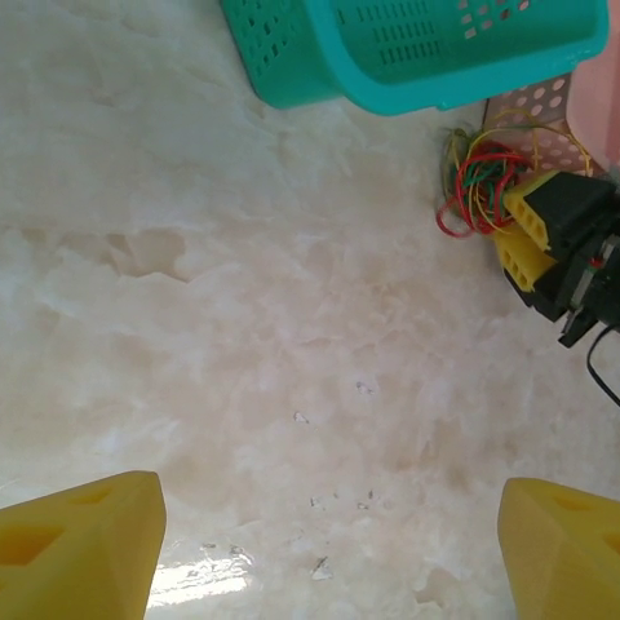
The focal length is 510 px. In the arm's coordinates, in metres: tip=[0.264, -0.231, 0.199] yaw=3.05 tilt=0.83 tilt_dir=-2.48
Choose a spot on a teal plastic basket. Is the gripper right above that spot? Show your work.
Teal plastic basket: pixel (398, 57)
Going straight down, the gripper lands at: (88, 408)
Offset right in the image: about 0.196 m
Offset up in the image: about 0.240 m
Image right, in the arm's axes = (cos(yaw), sin(yaw)) = (cos(3.05), sin(3.05)) = (-0.996, 0.091)
Image up, in the arm's axes = (-sin(yaw), cos(yaw)) = (-0.091, -0.996)
Move = offset right * image right + offset up * image up = 0.196 * (-0.996, 0.091) + 0.240 * (-0.091, -0.996) = (-0.217, -0.221) m
New position = tip + move = (0.264, -0.231) + (-0.217, -0.221) = (0.047, -0.452) m
Distance to move = sqrt((-0.217)^2 + (-0.221)^2) = 0.310 m
Lined up (within 0.02 m)? 0.310 >= 0.02, so no
